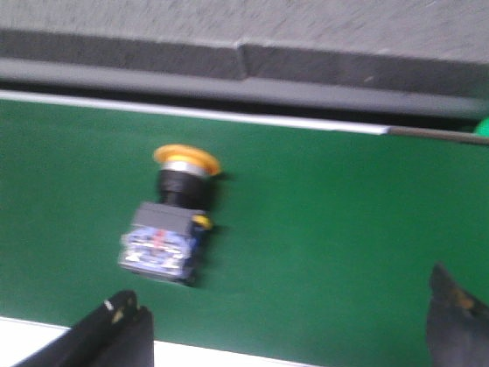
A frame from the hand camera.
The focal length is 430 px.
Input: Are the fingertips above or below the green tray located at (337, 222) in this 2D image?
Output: In the 2D image, the fingertips are below the green tray located at (337, 222).
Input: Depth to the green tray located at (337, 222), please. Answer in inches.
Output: About 10.3 inches from the camera.
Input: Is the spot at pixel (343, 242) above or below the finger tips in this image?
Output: In the image, the spot at pixel (343, 242) is above the finger tips.
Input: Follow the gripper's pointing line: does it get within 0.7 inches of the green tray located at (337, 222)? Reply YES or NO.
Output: NO
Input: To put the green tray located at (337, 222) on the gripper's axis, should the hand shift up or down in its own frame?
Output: Shift down.
